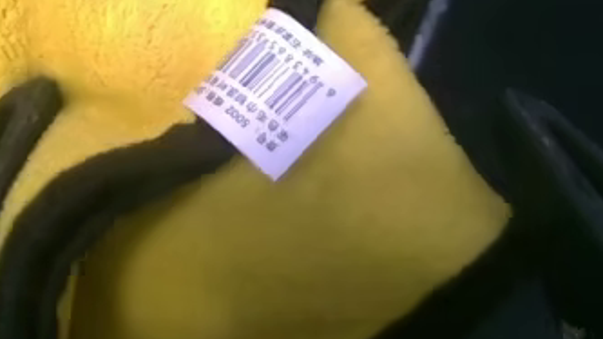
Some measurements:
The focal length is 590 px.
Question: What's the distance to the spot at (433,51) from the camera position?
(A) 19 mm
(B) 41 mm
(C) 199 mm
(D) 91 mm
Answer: C

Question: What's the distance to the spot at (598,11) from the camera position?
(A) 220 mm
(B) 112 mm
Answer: A

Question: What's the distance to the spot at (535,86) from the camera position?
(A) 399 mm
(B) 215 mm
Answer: B

